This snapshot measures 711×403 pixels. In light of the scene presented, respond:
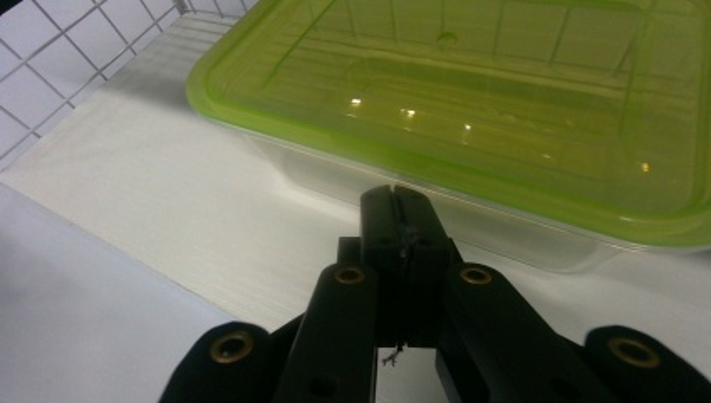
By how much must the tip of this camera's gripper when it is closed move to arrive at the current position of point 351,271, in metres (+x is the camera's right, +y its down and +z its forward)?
(-0.010, 0.007, -0.040)

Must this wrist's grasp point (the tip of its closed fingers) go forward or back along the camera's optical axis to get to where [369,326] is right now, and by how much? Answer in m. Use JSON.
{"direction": "back", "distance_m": 0.056}

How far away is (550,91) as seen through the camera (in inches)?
6.25

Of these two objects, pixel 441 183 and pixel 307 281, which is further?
pixel 307 281

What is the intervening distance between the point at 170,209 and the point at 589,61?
0.20 metres

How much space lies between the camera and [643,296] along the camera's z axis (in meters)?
0.11

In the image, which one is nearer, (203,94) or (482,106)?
(203,94)

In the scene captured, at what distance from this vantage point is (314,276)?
13.0 cm

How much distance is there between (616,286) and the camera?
11.1 cm

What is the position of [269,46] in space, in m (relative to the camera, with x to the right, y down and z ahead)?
(-0.033, -0.060, 0.142)

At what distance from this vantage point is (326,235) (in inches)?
5.43

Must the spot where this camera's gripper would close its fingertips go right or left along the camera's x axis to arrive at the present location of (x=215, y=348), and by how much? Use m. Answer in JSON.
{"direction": "left", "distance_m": 0.031}

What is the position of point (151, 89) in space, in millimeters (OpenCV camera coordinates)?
(-117, -64, 210)

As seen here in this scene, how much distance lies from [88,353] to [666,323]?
0.20 m

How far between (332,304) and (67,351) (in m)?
0.15

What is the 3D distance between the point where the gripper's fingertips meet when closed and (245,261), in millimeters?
59

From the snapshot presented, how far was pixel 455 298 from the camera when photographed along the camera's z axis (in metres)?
0.07

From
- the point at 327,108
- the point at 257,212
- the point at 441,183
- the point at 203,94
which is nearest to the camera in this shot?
the point at 441,183

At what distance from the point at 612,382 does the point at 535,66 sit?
0.495 ft

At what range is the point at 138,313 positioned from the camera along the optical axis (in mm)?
149

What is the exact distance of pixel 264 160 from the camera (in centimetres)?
16.4

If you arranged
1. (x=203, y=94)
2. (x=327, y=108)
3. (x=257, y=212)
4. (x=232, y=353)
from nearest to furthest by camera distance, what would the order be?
(x=232, y=353)
(x=203, y=94)
(x=257, y=212)
(x=327, y=108)

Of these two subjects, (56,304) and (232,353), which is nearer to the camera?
(232,353)

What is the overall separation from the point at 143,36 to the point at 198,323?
0.20 m

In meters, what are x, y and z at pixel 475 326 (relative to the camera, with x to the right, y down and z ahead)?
(0.019, 0.020, 0.058)

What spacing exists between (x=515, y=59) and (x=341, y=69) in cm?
8.4

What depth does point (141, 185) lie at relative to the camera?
0.555ft
